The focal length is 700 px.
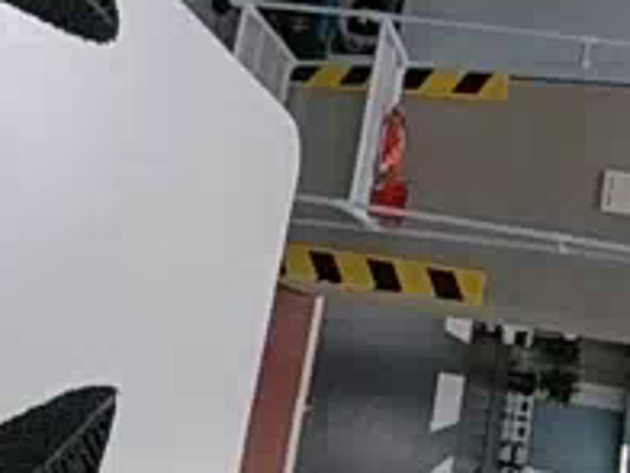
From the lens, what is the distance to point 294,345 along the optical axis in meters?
2.889

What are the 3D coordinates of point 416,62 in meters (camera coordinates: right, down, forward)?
(0.333, -0.566, 2.227)

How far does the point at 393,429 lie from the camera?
491.9 centimetres

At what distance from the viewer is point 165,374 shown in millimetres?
420

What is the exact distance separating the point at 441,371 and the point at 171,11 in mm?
6501

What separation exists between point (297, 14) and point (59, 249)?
219.9cm

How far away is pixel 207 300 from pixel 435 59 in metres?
1.920

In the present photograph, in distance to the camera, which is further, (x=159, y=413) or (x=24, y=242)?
(x=159, y=413)

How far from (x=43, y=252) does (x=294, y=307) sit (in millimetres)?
2544

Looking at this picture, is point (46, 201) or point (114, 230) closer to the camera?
point (46, 201)

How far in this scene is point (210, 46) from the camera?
418mm

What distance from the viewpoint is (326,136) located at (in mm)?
2246

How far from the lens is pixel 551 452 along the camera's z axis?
13612 mm

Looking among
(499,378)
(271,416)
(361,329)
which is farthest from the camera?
(499,378)

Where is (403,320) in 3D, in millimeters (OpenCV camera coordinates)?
(625, 578, 4826)

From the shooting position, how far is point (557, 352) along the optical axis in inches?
531.29

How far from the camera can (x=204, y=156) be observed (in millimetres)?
429

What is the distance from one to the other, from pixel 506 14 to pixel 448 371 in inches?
202.35

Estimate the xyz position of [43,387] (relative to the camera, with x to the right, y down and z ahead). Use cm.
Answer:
(-12.0, 6.7, 32.9)

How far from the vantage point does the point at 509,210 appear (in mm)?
2018

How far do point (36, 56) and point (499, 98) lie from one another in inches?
77.36

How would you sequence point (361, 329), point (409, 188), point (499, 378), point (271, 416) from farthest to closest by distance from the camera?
point (499, 378), point (361, 329), point (271, 416), point (409, 188)

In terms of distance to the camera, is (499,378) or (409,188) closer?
(409,188)
